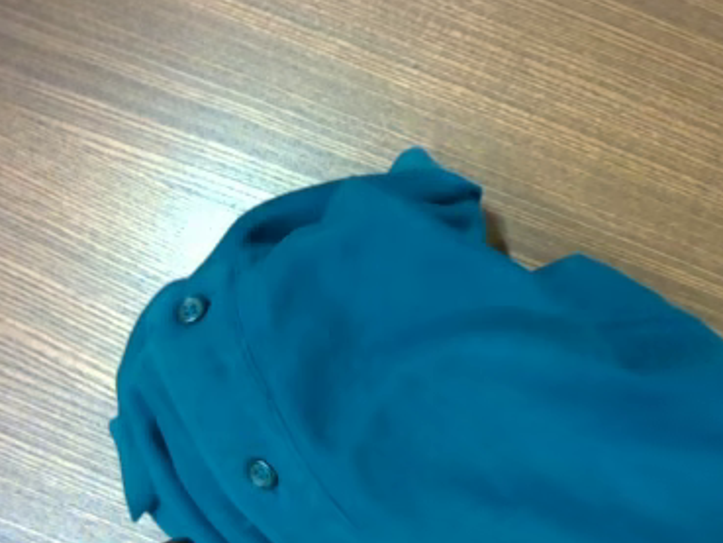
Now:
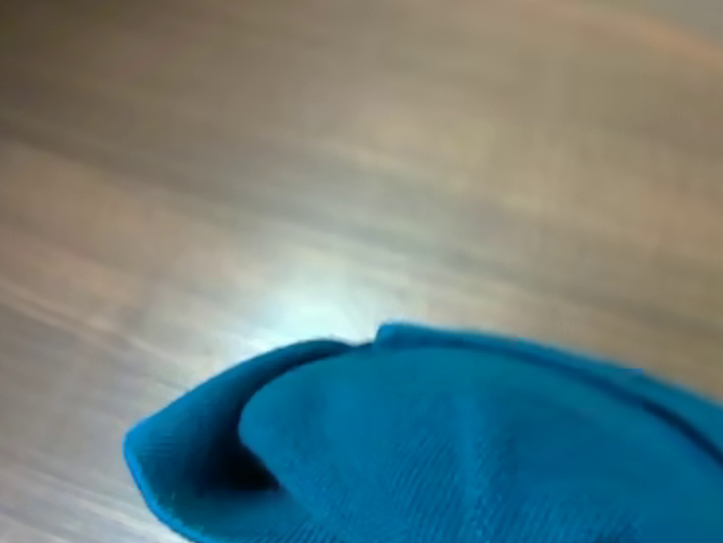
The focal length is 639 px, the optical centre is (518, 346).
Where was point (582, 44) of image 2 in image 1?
out of view
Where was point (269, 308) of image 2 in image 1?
[46, 220]
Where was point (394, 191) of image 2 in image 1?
[229, 55]
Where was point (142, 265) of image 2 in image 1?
out of view
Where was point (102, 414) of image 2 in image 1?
out of view
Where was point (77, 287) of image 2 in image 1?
out of view
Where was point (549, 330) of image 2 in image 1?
hidden
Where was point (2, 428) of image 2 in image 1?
out of view
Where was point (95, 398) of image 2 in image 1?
out of view
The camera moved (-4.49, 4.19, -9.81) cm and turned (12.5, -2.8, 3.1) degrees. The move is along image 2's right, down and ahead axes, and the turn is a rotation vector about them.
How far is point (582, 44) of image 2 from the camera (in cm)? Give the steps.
In image 1: out of view, so can't triangulate
Depth ≈ 47.5 cm
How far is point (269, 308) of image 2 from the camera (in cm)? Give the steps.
In image 1: (46, 220)
Lens distortion: small
Corrected for the turn = (46, 220) rotated by (-12.5, 2.8, -3.1) degrees = (97, 386)
Disparity in x = 97 − 269 = -172 px
Pixels from centre = 97 − 518 = -421 px
Depth = (focal length × move right − pixels from centre × move ahead) ÷ disparity = (639 × (-4.49) − (-421) × (-9.81)) ÷ (-172) = (-2869.11 − 4130.01) ÷ (-172) = -6999.12 ÷ (-172) = 40.7 cm
